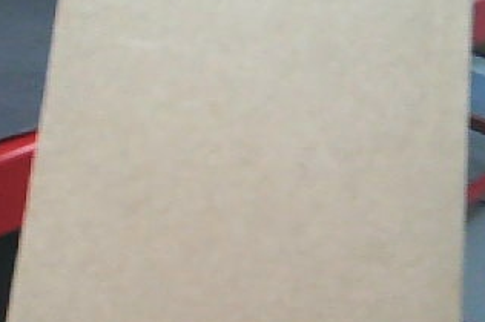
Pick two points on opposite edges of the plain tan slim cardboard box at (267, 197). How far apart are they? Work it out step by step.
Physical span ≈ 4.9 cm
Endpoints: (33, 189), (462, 204)
Span in pixels = √((462 - 33)² + (204 - 189)²) = 429 px
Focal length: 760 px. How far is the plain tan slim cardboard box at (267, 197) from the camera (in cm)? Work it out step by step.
Depth = focal length · physical span / span in pixels = 760 · 4.9 / 429 = 8.7 cm
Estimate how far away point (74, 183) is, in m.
0.087
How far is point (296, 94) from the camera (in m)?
0.087
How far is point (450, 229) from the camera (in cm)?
8.6
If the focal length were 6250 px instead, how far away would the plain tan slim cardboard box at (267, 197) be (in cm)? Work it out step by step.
Depth = focal length · physical span / span in pixels = 6250 · 4.9 / 429 = 71.4 cm
